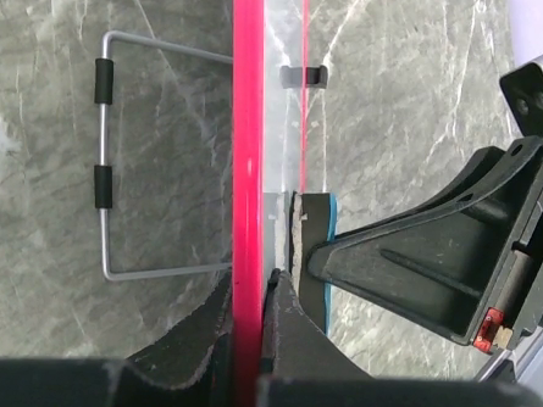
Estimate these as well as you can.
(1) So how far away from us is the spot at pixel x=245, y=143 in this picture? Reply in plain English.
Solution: Close to 0.086 meters.
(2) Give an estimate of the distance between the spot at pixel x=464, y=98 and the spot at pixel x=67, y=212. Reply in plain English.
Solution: 0.469 meters
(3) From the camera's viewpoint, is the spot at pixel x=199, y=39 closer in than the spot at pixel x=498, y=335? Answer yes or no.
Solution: no
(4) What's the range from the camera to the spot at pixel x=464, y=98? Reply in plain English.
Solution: That's 0.567 meters.
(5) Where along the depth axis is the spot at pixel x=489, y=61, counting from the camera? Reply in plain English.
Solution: 0.604 meters, roughly.
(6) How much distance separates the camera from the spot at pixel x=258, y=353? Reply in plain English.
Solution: It's roughly 0.081 meters from the lens.
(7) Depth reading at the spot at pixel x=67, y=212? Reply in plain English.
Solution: Roughly 0.283 meters from the viewpoint.
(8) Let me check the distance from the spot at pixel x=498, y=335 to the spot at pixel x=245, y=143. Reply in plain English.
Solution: Close to 0.173 meters.
